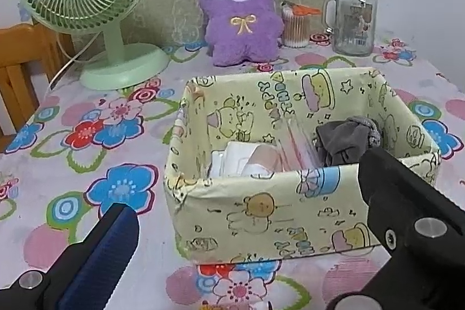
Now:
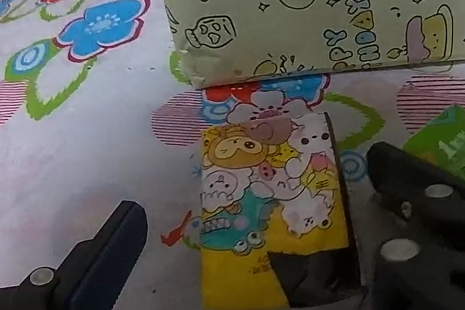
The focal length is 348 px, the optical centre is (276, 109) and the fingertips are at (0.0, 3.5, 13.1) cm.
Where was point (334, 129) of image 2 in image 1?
[274, 309]
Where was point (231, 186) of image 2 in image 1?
out of view
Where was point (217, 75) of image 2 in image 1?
[207, 261]
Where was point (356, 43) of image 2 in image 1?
[296, 246]
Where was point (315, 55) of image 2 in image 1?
[270, 253]
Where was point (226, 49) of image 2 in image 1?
[212, 252]
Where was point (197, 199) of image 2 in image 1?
out of view
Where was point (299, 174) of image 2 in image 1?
out of view
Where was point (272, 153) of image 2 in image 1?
out of view
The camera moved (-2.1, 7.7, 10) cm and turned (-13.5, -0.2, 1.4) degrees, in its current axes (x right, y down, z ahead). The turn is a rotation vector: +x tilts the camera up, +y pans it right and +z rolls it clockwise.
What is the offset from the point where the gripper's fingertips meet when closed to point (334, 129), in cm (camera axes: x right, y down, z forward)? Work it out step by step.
In image 1: (274, 309)
Lens distortion: too large to triangulate
Depth ≈ 16.1 cm
Right of the camera = (x − centre x) × depth ÷ focal length = (334 − 276) × 16.1 ÷ 348 = 2.7 cm
Down from the camera = (y − centre y) × depth ÷ focal length = (129 − 109) × 16.1 ÷ 348 = 0.9 cm
From the fingertips = (right, down, depth) − fingertips = (2.7, 0.9, 16.1) − (0.0, 3.5, 13.1) = (2.7, -2.6, 3.0) cm
If I closed now, would that point be between the fingertips? no
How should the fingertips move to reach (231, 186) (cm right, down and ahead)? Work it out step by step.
In image 1: out of view, so can't triangulate
Depth ≈ 11.2 cm
Right of the camera = (x − centre x) × depth ÷ focal length = (231 − 276) × 11.2 ÷ 348 = -1.4 cm
Down from the camera = (y − centre y) × depth ÷ focal length = (186 − 109) × 11.2 ÷ 348 = 2.5 cm
From the fingertips = (right, down, depth) − fingertips = (-1.4, 2.5, 11.2) − (0.0, 3.5, 13.1) = (-1.4, -1.0, -1.9) cm
If I closed now, would that point be between the fingertips? maybe
